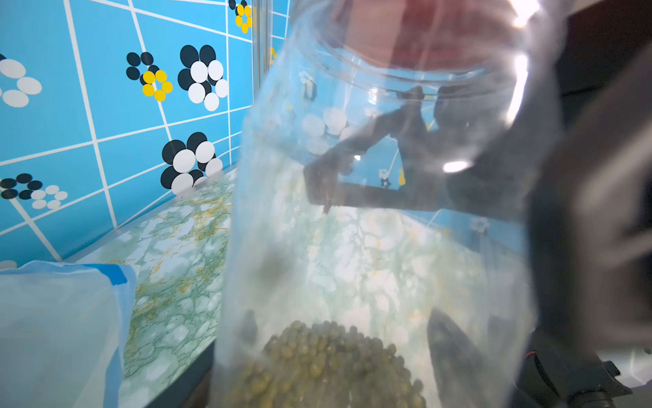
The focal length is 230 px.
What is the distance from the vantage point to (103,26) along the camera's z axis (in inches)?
13.37

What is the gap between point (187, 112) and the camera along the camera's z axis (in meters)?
0.513

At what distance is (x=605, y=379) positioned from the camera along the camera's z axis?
27.0 cm

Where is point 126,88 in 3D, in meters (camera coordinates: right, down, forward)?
(-0.365, -0.166, 0.393)

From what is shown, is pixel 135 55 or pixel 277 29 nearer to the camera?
pixel 135 55

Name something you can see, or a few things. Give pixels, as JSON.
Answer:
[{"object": "clear held jar", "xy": [381, 230]}]

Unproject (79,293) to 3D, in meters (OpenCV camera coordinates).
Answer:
(-0.149, 0.055, 0.132)

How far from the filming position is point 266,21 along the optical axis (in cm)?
59.3

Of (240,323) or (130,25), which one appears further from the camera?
(130,25)

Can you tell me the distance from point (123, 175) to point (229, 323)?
51.6 centimetres

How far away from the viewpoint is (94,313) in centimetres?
13.3

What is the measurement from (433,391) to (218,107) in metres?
0.663

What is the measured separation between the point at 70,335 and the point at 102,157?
15.64 inches

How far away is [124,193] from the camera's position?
0.453 metres

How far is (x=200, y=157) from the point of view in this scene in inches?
23.09

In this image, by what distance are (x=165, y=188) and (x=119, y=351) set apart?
19.18 inches

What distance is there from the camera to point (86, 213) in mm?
406

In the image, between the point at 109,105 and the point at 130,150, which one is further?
the point at 130,150
